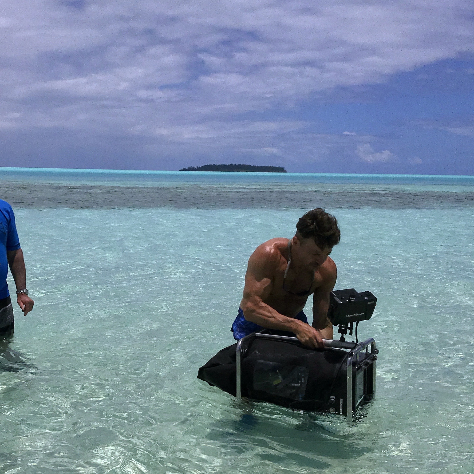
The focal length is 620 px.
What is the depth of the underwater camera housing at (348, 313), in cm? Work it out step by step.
Endpoints: (344, 289), (343, 340)
Actual size ≈ 28.5 cm
Size in the image = √((344 − 343)² + (340 − 289)²) = 51 px
Depth = focal length × actual size / size in the image = 620 × 28.5 / 51 = 346.5 cm
